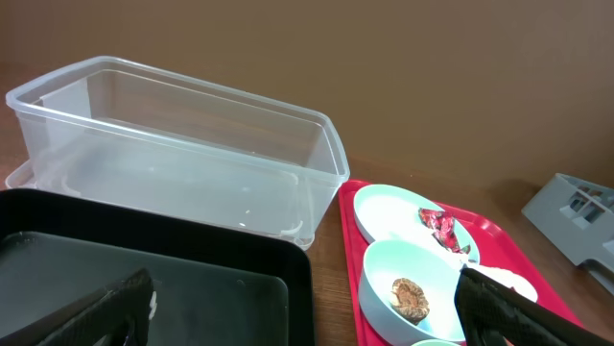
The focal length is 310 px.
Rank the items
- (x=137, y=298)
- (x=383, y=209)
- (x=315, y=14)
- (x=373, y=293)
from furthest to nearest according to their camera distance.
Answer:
(x=315, y=14) > (x=383, y=209) > (x=373, y=293) > (x=137, y=298)

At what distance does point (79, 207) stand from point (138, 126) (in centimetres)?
21.3

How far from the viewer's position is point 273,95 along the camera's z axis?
0.583 m

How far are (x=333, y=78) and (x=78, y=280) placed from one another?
1.552 feet

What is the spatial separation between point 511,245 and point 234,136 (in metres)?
0.465

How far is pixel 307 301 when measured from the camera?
263 mm

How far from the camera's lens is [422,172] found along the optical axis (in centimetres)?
67.2

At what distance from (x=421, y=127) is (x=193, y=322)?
535mm

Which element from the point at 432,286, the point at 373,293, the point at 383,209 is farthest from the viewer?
the point at 383,209

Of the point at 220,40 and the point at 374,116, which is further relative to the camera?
the point at 374,116

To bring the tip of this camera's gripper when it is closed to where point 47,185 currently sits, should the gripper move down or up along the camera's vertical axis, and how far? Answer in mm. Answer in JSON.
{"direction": "up", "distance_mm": 23}

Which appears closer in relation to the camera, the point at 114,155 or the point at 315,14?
the point at 114,155

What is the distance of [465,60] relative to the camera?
557mm

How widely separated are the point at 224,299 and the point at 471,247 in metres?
0.344

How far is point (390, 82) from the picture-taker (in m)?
0.575

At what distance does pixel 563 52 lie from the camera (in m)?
0.554

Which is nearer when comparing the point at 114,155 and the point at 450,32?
the point at 114,155

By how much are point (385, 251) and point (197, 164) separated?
21.5 centimetres

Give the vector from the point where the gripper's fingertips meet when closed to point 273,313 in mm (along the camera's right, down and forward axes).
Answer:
(-29, 90, 181)

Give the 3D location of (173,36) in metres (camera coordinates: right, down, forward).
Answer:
(-0.229, -0.235, 0.526)

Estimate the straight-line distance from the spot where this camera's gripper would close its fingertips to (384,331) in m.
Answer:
0.218

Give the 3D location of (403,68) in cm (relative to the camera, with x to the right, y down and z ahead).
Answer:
(17.4, -19.0, 56.2)

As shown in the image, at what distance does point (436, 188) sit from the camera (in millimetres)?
619

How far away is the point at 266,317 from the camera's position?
0.270 meters

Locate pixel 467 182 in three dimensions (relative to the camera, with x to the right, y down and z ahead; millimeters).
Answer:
(357, 18, 691)

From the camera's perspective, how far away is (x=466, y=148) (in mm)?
648

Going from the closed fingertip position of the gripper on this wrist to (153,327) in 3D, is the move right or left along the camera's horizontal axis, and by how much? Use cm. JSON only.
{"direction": "left", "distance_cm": 11.7}
